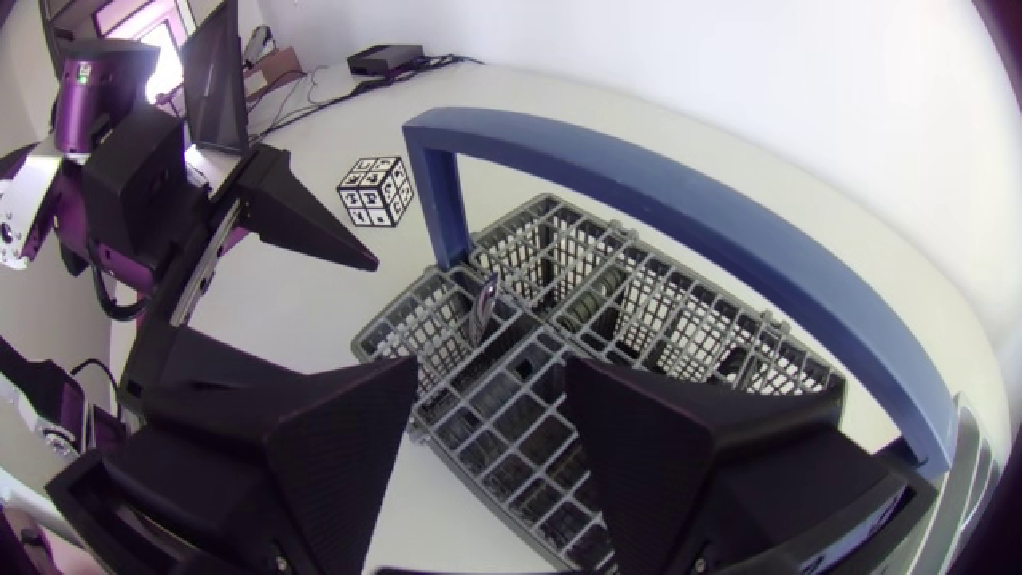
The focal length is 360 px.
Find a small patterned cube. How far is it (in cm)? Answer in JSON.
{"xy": [374, 189], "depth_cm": 36.6}
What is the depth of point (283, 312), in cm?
34.6
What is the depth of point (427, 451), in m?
0.24
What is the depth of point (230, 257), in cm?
42.6
